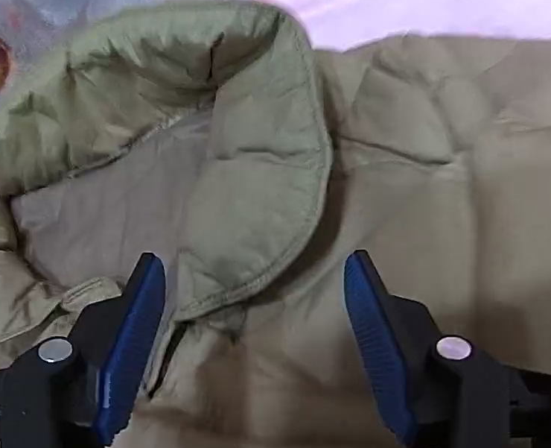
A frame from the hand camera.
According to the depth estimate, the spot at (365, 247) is 15.2 centimeters from the camera.
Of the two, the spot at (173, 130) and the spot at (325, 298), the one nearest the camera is the spot at (325, 298).
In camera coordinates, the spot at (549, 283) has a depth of 11.4 centimeters.
